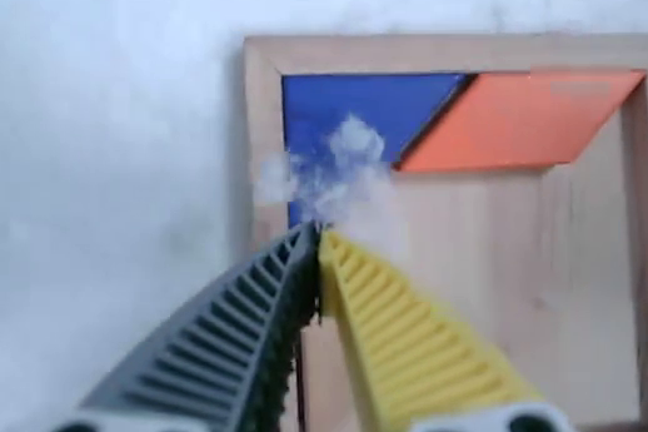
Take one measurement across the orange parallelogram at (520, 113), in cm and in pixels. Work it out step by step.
Real span ≈ 2.5 cm
Edge pixels: (519, 72), (523, 170)
Span in pixels = sqrt((523 - 519)^2 + (170 - 72)^2) = 98 px
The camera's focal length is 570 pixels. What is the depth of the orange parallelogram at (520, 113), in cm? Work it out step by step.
Distance from the camera = focal length * real span / span in pixels = 570 * 2.5 / 98 = 14.5 cm
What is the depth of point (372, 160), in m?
0.142
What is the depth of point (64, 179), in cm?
13.6
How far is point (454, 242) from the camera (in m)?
0.147
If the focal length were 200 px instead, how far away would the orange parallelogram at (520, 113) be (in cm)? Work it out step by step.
Distance from the camera = focal length * real span / span in pixels = 200 * 2.5 / 98 = 5.1 cm
